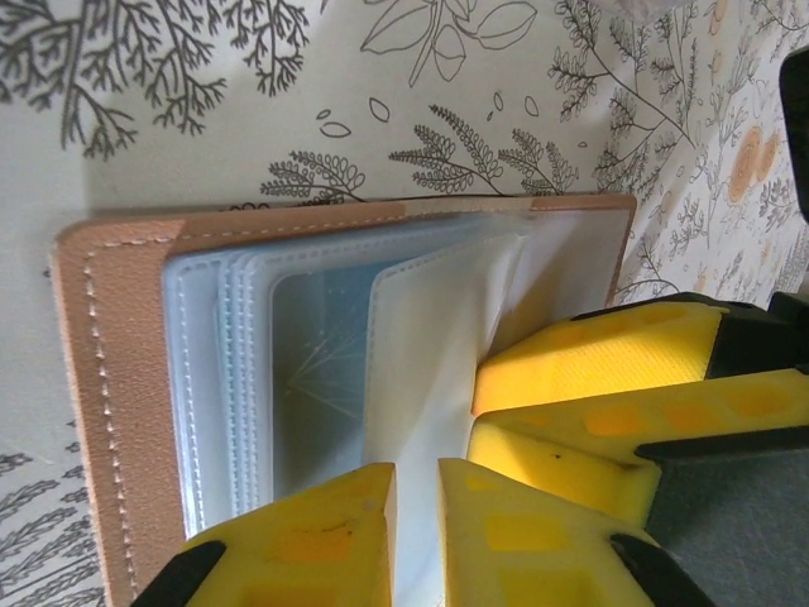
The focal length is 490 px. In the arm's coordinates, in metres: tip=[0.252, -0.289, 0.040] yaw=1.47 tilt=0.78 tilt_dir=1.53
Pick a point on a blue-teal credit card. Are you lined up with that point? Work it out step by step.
Blue-teal credit card: at (316, 367)
Where the gripper would land if it went straight down: (363, 445)
Offset right in the image ≈ -0.009 m
Offset up in the image ≈ 0.023 m
Image right, in the arm's axes = (cos(yaw), sin(yaw)) = (cos(1.47), sin(1.47)) = (0.101, 0.995)
Image up, in the arm's axes = (-sin(yaw), cos(yaw)) = (-0.995, 0.101)
Move = offset right × image right + offset up × image up = -0.009 × (0.101, 0.995) + 0.023 × (-0.995, 0.101) = (-0.024, -0.007) m
Goal = tip + move = (0.252, -0.289) + (-0.024, -0.007) = (0.228, -0.296) m
Distance to move = √((-0.024)² + (-0.007)²) = 0.025 m
Lined up (within 0.02 m)? 0.025 ≥ 0.02, so no
